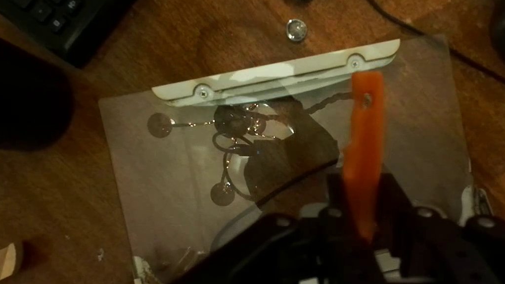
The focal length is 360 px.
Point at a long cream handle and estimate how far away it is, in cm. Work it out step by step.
Pixel: (264, 74)
Endpoints: (165, 102), (395, 56)
Size in the image = sqrt((395 - 165)^2 + (102 - 56)^2) = 235 px
Actual size: about 18.2 cm
Distance = focal length * actual size / size in the image = 360 * 18.2 / 235 = 27.9 cm
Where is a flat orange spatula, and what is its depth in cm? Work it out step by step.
Pixel: (366, 128)
Endpoints: (343, 154), (382, 157)
Size in the image = sqrt((382 - 343)^2 + (157 - 154)^2) = 39 px
Actual size: about 1.6 cm
Distance = focal length * actual size / size in the image = 360 * 1.6 / 39 = 14.8 cm
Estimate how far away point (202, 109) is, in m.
0.302
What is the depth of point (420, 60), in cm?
32.1
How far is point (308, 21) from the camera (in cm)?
32.1
